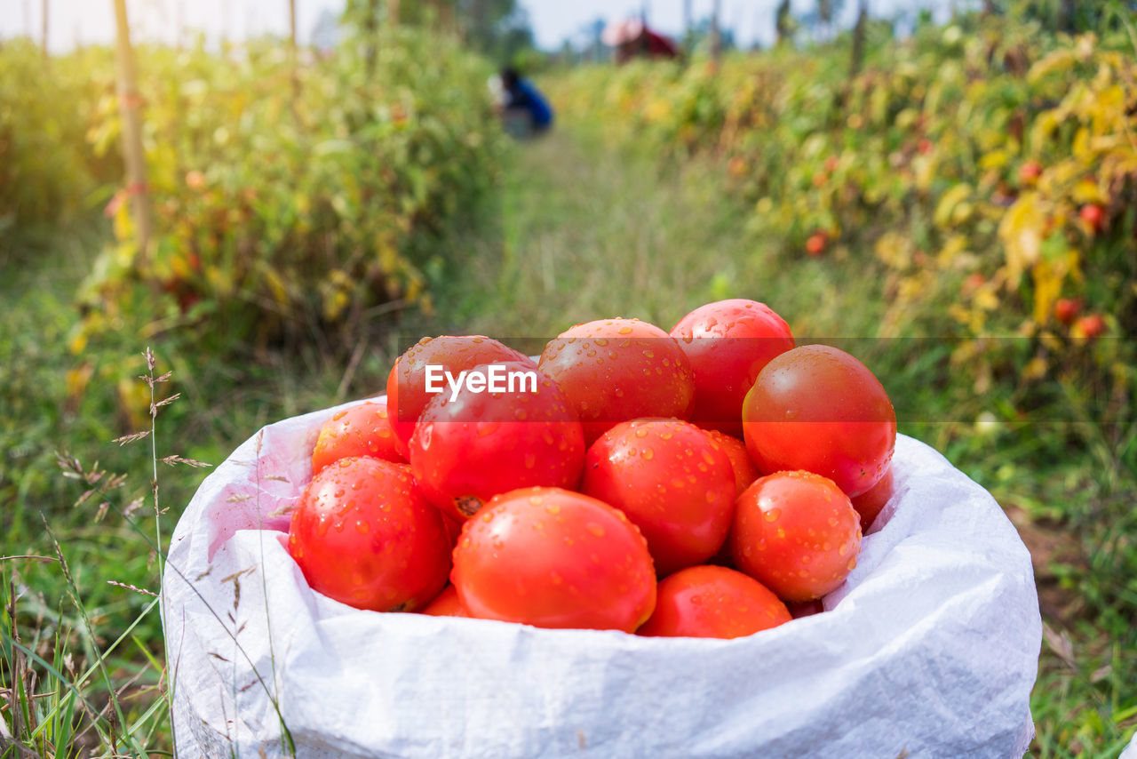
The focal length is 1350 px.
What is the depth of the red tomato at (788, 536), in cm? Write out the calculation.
Edge pixels: (729, 536), (862, 536)
Real size ≈ 5.0 cm
Apparent size = 862 − 729 = 133 px
Distance from the camera = focal length × real size / apparent size = 1350 × 5.0 / 133 = 50.8 cm
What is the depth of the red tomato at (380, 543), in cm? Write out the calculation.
Edge pixels: (288, 537), (450, 537)
Real size ≈ 6.0 cm
Apparent size = 450 − 288 = 162 px
Distance from the camera = focal length × real size / apparent size = 1350 × 6.0 / 162 = 50.0 cm
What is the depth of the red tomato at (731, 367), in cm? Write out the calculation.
Edge pixels: (733, 299), (733, 436)
Real size ≈ 6.0 cm
Apparent size = 436 − 299 = 137 px
Distance from the camera = focal length × real size / apparent size = 1350 × 6.0 / 137 = 59.1 cm
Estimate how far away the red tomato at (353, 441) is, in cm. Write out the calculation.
Edge pixels: (311, 472), (405, 459)
Real size ≈ 4.0 cm
Apparent size = √((405 − 311)² + (472 − 459)²) = 95 px
Distance from the camera = focal length × real size / apparent size = 1350 × 4.0 / 95 = 56.8 cm
